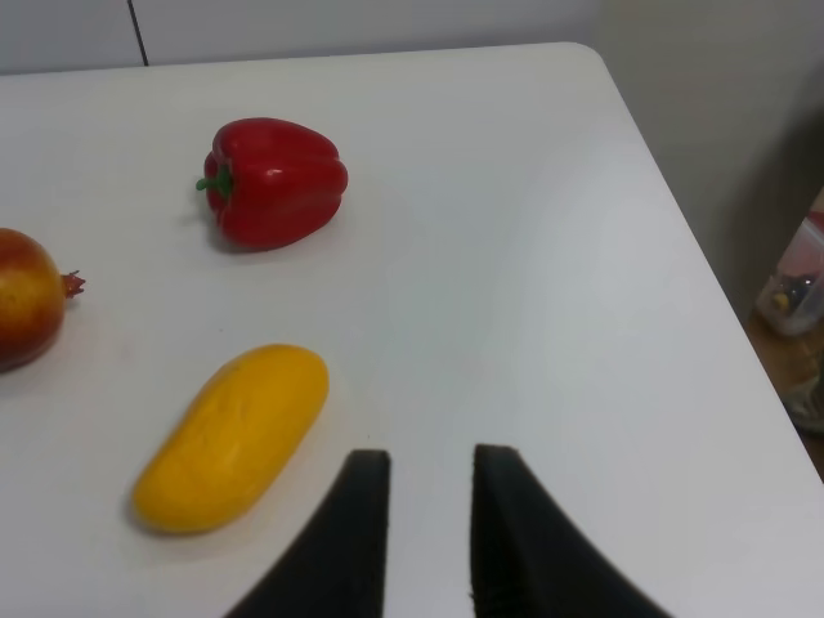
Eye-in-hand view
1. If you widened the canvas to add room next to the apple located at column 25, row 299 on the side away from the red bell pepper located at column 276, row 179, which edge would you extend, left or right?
Left
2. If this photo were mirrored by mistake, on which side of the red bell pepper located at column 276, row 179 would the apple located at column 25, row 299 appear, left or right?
Right
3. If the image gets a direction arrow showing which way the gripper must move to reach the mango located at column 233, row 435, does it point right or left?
Left
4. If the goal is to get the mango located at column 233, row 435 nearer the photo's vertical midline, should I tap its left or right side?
Left
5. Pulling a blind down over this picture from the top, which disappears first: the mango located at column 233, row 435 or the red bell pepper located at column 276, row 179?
The red bell pepper
